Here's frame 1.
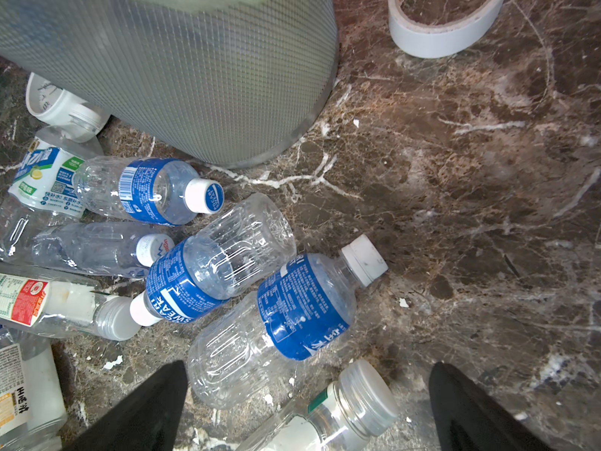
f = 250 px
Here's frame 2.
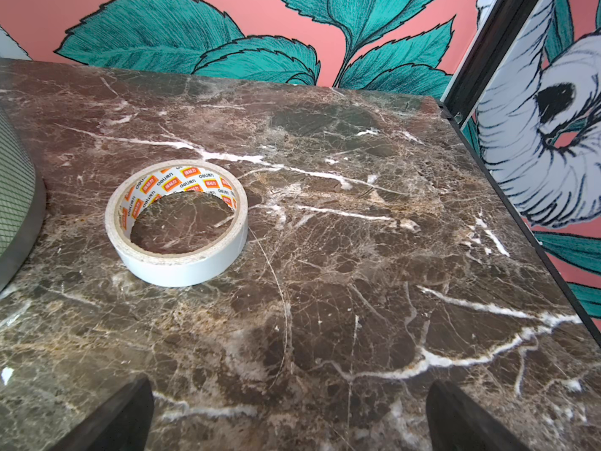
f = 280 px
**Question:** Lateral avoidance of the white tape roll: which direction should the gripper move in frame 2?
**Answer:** right

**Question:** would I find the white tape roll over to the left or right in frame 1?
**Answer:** right

